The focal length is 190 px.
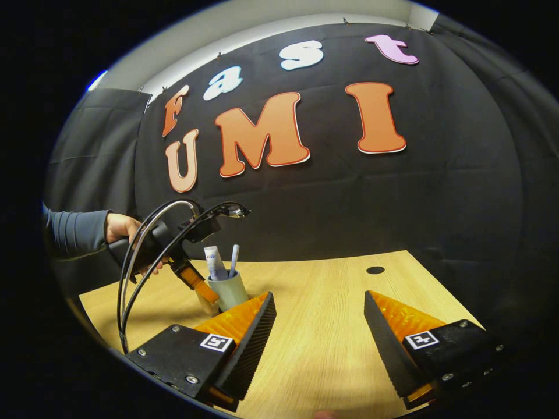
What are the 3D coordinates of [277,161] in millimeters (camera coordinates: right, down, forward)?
(-11, -181, 607)

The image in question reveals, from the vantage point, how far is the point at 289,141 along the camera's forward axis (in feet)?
1.900

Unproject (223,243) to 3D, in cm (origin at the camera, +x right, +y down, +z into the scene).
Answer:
(-24.5, 16.1, 76.7)

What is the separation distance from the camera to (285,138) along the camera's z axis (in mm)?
582

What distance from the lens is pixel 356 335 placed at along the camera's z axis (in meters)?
0.224

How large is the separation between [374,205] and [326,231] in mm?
180

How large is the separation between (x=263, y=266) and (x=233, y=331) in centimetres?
58.1

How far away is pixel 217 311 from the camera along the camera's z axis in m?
0.374

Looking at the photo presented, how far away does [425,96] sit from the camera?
358mm

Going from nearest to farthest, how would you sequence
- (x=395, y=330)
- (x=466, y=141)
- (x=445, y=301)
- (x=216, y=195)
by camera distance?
(x=395, y=330) → (x=445, y=301) → (x=466, y=141) → (x=216, y=195)

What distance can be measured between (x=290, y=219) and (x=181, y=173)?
0.605m

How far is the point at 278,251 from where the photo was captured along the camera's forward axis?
665 mm

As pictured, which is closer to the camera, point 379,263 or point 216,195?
point 379,263

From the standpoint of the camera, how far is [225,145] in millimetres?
686

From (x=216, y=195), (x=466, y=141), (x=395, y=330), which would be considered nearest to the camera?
(x=395, y=330)

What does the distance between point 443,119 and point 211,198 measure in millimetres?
929

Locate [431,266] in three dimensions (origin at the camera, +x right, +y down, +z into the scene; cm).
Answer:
(50.5, 22.4, 44.9)

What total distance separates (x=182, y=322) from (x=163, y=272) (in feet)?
1.652

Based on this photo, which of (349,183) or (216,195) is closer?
(349,183)

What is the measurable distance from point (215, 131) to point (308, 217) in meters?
0.559

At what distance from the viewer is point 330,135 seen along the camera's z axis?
523 millimetres

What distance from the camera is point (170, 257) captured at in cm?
31.5

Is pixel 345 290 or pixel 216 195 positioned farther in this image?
pixel 216 195
